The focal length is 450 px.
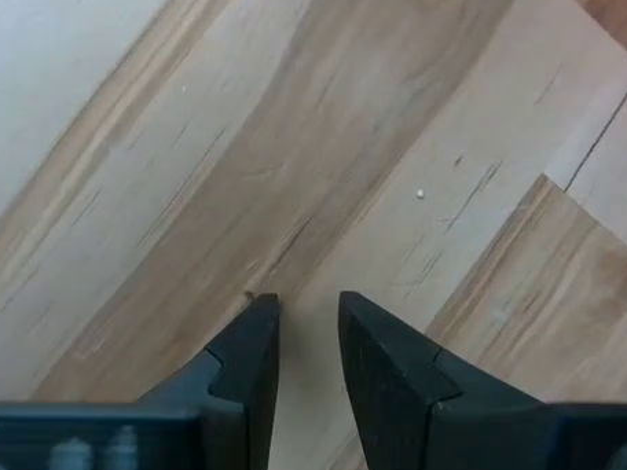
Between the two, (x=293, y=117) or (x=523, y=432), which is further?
(x=293, y=117)

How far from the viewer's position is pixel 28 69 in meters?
0.095

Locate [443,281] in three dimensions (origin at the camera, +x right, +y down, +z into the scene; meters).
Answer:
(0.033, 0.012, 0.117)

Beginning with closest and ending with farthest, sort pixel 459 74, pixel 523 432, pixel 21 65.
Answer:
pixel 523 432, pixel 21 65, pixel 459 74

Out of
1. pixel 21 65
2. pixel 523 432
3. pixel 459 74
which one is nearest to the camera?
pixel 523 432

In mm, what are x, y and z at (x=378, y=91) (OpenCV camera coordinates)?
(16, -35, 112)

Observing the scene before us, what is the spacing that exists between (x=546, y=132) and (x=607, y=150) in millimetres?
18

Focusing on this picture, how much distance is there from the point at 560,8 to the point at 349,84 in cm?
5.9

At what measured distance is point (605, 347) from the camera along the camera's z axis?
127 mm

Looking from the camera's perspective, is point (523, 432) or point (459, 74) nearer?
point (523, 432)

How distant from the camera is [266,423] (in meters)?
0.075

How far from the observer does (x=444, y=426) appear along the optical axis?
0.057m

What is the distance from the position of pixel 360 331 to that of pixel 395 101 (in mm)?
59

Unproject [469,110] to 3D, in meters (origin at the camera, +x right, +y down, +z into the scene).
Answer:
(0.039, -0.031, 0.116)

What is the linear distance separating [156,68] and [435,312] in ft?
0.299

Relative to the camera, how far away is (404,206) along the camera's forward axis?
0.114m

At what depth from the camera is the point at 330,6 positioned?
108mm

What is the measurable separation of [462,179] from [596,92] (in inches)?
1.70

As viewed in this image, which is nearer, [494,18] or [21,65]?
[21,65]

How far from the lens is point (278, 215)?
0.355 feet

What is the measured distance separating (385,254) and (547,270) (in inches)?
1.76

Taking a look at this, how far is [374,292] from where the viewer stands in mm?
114

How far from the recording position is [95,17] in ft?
0.321
